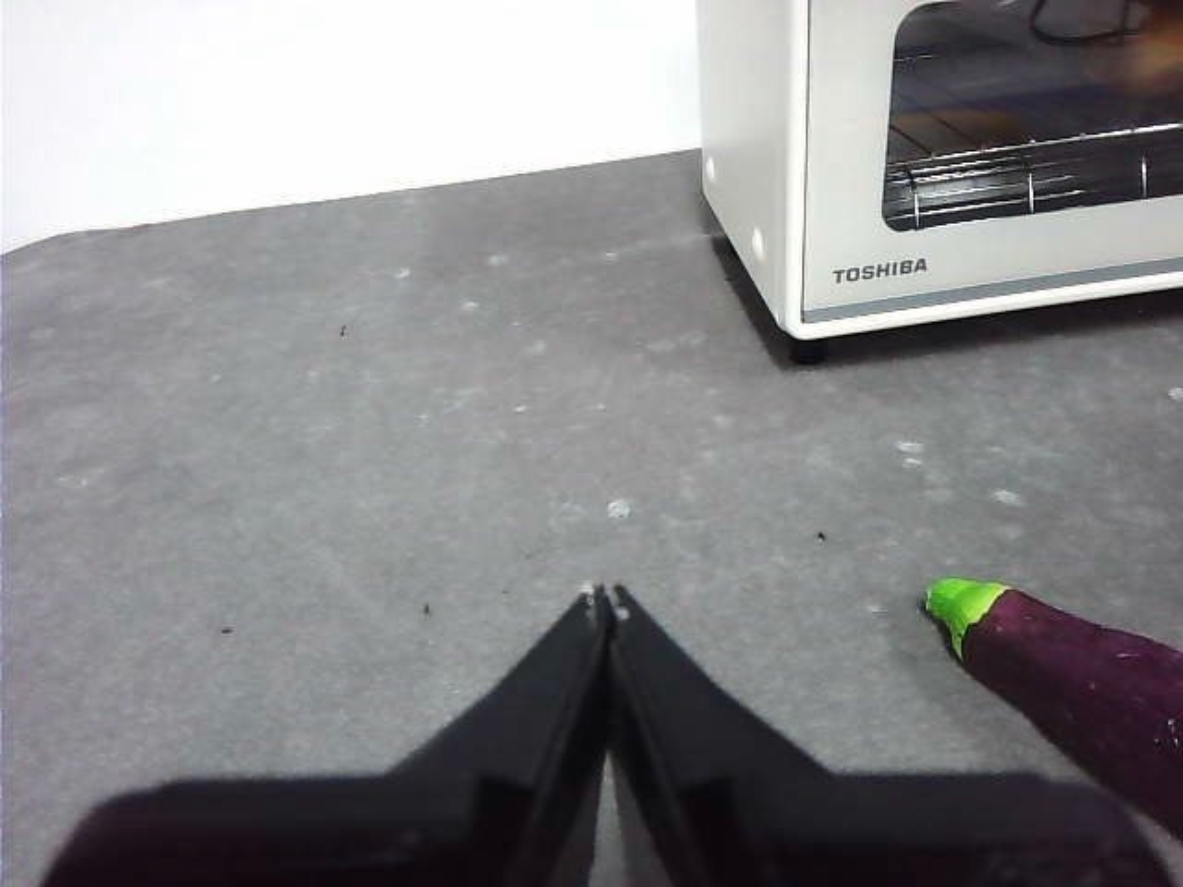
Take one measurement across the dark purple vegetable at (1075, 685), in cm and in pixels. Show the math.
Physical span ~ 3.5 cm
Opposite edges: (1041, 733), (1115, 629)
Span in pixels = sqrt((1115 - 1041)**2 + (733 - 629)**2) = 128 px
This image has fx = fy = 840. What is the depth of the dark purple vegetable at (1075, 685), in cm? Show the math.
Depth = focal length * physical span / span in pixels = 840 * 3.5 / 128 = 23.0 cm
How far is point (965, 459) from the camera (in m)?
0.340
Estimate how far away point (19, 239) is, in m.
0.714
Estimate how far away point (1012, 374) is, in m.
0.386
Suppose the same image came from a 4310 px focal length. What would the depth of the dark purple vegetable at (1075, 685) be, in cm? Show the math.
Depth = focal length * physical span / span in pixels = 4310 * 3.5 / 128 = 117.9 cm
